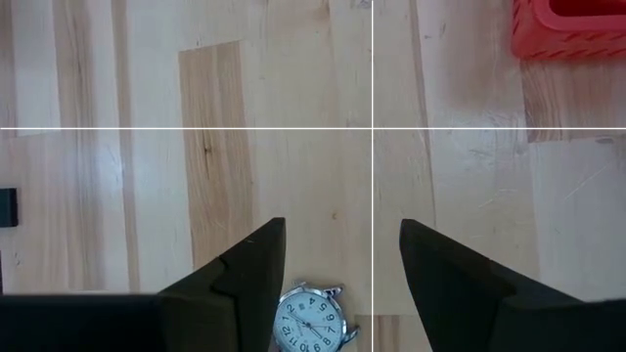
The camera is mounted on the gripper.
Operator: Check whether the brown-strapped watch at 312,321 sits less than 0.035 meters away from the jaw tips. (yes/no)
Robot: no
